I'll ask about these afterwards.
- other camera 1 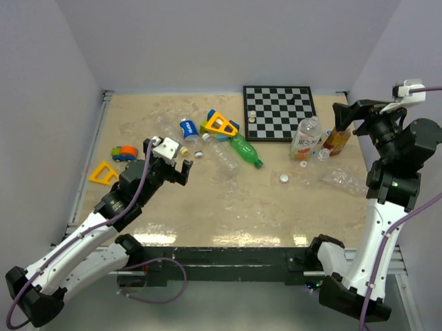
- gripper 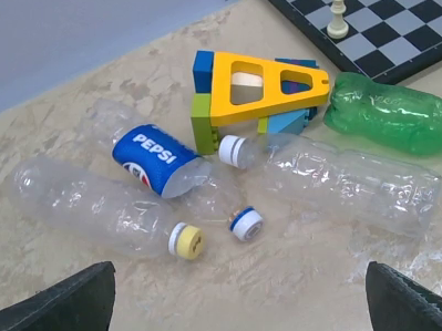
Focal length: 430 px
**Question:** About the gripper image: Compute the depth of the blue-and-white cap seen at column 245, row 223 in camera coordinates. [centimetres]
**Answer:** The camera is separated from the blue-and-white cap seen at column 245, row 223 by 40 centimeters.

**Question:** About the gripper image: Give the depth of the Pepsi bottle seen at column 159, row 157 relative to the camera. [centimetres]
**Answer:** The depth at the Pepsi bottle seen at column 159, row 157 is 42 centimeters.

